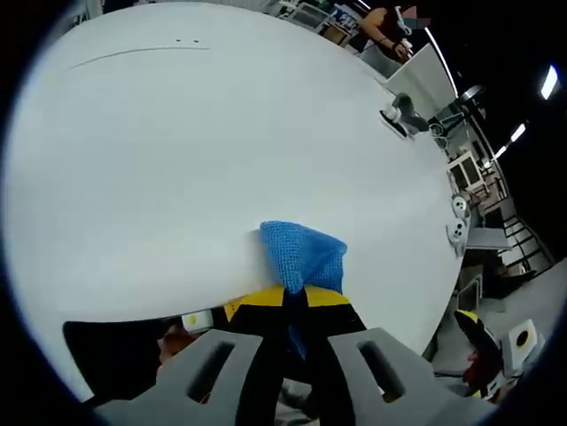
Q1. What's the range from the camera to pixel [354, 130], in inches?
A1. 11.5 inches

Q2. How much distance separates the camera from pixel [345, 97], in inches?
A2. 13.8 inches

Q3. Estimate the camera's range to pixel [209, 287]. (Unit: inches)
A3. 4.4 inches

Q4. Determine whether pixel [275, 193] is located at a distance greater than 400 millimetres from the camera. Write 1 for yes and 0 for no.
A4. 0

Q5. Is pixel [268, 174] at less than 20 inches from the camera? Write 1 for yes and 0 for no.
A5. 1

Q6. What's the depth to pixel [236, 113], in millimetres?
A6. 181 millimetres

